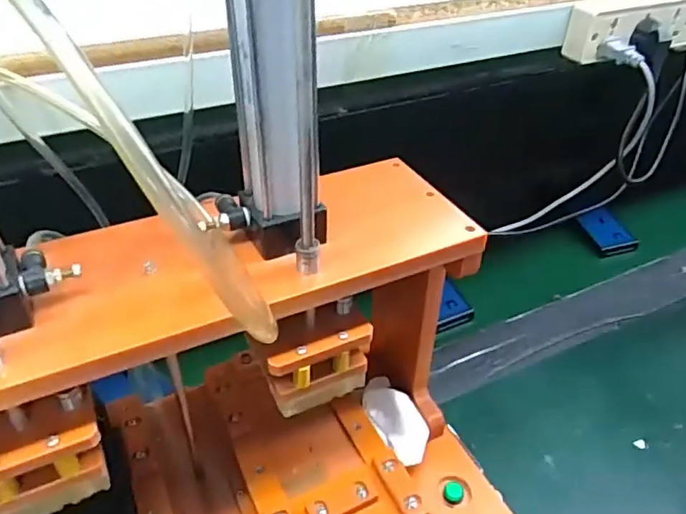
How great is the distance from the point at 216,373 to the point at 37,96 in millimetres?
289

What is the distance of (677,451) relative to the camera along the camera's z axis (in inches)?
26.28

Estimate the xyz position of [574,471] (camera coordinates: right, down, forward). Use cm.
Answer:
(26.4, 24.4, 64.5)

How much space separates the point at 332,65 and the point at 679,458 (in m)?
0.598

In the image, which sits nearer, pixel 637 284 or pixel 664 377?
pixel 664 377

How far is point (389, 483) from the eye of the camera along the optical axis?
45.1 cm

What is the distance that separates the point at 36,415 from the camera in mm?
327

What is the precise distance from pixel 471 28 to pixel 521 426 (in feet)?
1.494

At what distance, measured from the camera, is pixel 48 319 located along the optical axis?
1.051ft

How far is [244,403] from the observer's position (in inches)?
20.11

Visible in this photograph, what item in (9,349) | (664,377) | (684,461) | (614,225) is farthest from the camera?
(614,225)

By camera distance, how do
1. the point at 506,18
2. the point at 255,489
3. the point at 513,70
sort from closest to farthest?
the point at 255,489 < the point at 506,18 < the point at 513,70

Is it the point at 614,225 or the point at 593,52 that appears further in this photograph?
the point at 614,225

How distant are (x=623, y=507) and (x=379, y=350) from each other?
333 millimetres

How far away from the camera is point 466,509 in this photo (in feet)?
1.575

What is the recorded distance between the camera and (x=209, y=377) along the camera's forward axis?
1.784 feet

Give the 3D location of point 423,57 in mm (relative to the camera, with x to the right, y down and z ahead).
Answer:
(72, -180, 511)

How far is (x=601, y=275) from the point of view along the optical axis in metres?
0.956

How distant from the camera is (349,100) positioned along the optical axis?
1503 mm

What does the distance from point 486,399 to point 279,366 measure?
43.0 centimetres

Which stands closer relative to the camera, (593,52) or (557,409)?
(593,52)

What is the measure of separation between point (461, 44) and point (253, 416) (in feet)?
1.276

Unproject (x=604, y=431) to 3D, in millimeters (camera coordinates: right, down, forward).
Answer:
(319, 213, 690)
